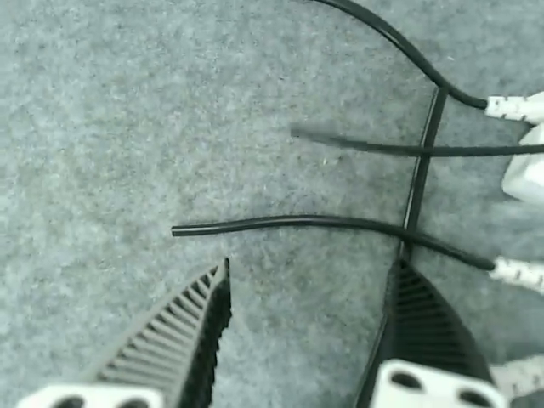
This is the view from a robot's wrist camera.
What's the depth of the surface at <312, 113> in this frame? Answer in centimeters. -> Approximately 17.2cm.
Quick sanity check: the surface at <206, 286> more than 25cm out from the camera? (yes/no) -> No.
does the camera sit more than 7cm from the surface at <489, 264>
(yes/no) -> Yes.
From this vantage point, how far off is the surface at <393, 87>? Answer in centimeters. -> Approximately 17.1cm.
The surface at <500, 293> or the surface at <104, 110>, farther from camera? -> The surface at <104, 110>.
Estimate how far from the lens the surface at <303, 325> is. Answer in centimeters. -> Approximately 15.4cm.
